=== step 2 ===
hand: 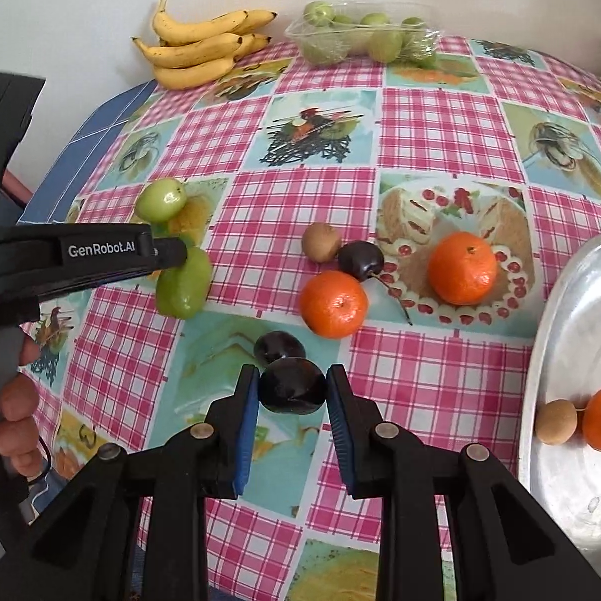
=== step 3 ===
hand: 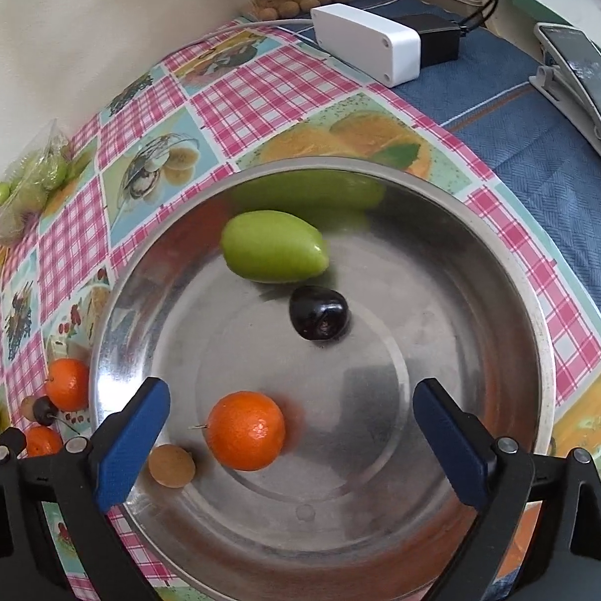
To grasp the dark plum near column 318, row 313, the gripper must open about 2.7 cm.
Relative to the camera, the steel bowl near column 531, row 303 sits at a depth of 9.3 cm.
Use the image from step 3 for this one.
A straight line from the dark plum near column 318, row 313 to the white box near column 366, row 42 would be 20.7 cm long.
